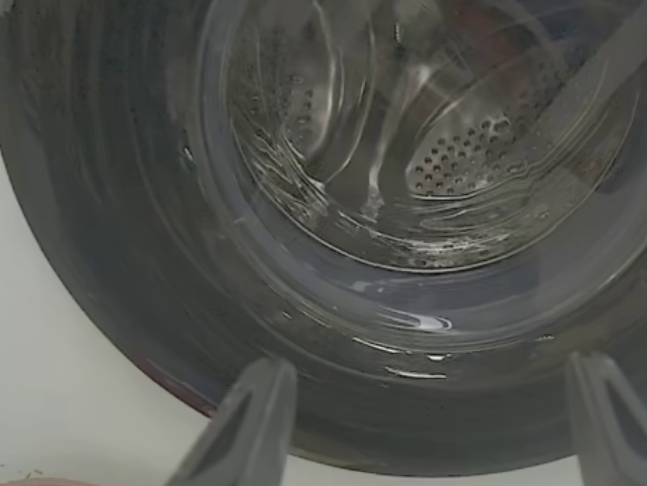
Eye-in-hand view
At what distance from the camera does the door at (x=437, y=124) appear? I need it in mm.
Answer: The door at (x=437, y=124) sits about 461 mm away.
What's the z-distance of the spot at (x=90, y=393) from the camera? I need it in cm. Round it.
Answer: It's 55 cm away.
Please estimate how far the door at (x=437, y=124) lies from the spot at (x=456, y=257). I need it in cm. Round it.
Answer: 10 cm
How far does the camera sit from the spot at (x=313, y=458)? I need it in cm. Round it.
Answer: Estimated at 50 cm.
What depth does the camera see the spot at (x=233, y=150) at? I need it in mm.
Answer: Close to 468 mm.
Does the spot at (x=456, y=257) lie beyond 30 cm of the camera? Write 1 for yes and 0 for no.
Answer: 1
